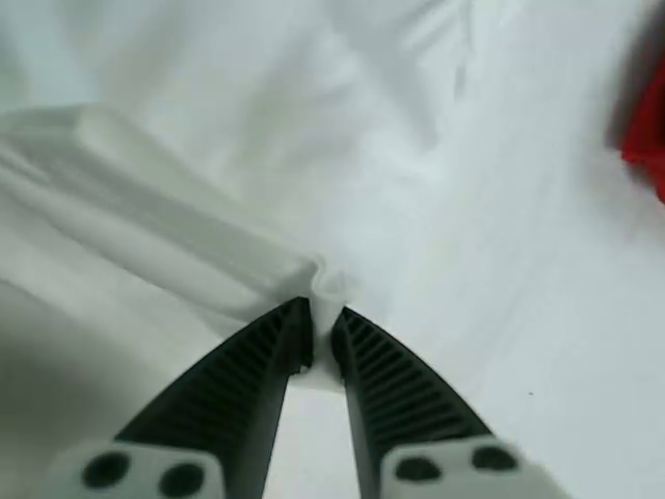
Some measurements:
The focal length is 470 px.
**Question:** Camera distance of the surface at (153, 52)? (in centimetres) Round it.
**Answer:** About 15 cm

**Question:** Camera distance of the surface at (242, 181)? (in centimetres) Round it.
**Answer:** About 16 cm

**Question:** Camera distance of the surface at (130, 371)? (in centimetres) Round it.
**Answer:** About 17 cm

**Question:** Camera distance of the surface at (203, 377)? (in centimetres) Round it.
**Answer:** About 10 cm

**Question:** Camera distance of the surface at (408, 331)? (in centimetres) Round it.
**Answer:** About 18 cm

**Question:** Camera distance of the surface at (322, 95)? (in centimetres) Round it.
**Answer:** About 16 cm

